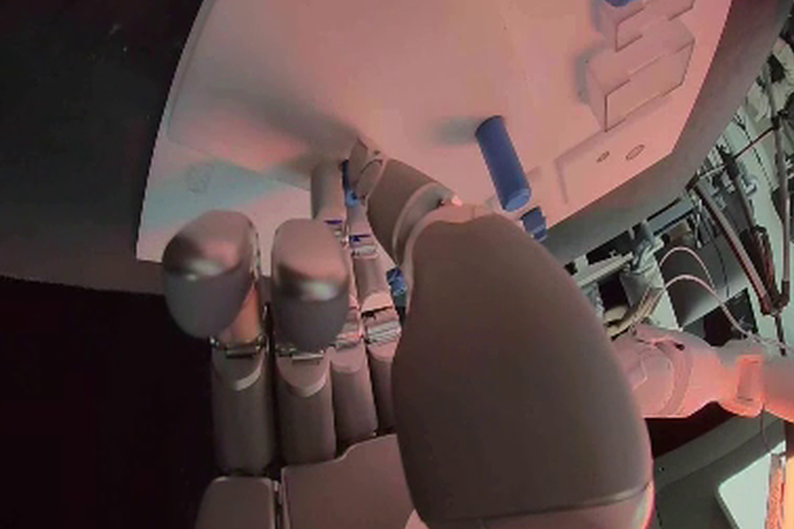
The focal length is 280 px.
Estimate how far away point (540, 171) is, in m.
0.218
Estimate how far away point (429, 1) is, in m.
0.082
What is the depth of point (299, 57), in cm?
8.1
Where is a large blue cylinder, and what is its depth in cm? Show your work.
Position in the image: (511, 183)
Edges: (488, 121), (519, 205)
Size in the image = √((519 - 488)² + (205 - 121)²) = 90 px
True size ≈ 3.9 cm
Depth = focal length × true size / size in the image = 280 × 3.9 / 90 = 12.1 cm
